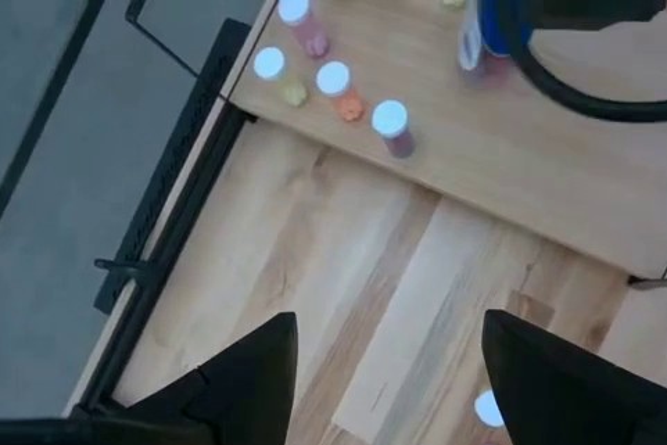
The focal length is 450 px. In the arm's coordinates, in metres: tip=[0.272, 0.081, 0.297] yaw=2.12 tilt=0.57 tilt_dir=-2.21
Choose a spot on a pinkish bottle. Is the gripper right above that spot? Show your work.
Pinkish bottle: pixel (308, 39)
Where the gripper would land: (441, 331)
Offset right in the image ≈ -0.102 m
Offset up in the image ≈ 0.253 m
Image right, in the arm's axes = (cos(yaw), sin(yaw)) = (cos(2.12), sin(2.12)) = (-0.522, 0.853)
Image up, in the arm's axes = (-sin(yaw), cos(yaw)) = (-0.853, -0.522)
Move = offset right × image right + offset up × image up = -0.102 × (-0.522, 0.853) + 0.253 × (-0.853, -0.522) = (-0.163, -0.219) m
New position = tip + move = (0.272, 0.081) + (-0.163, -0.219) = (0.109, -0.138) m
Distance to move = √((-0.163)² + (-0.219)²) = 0.273 m
Lined up (within 0.02 m)? 0.273 ≥ 0.02, so no
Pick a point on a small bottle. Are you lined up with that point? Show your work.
Small bottle: pixel (271, 71)
Where the gripper would land: (441, 331)
Offset right in the image ≈ -0.122 m
Offset up in the image ≈ 0.206 m
Image right, in the arm's axes = (cos(yaw), sin(yaw)) = (cos(2.12), sin(2.12)) = (-0.522, 0.853)
Image up, in the arm's axes = (-sin(yaw), cos(yaw)) = (-0.853, -0.522)
Move = offset right × image right + offset up × image up = -0.122 × (-0.522, 0.853) + 0.206 × (-0.853, -0.522) = (-0.112, -0.212) m
New position = tip + move = (0.272, 0.081) + (-0.112, -0.212) = (0.160, -0.131) m
Distance to move = √((-0.112)² + (-0.212)²) = 0.240 m
Lined up (within 0.02 m)? 0.240 ≥ 0.02, so no
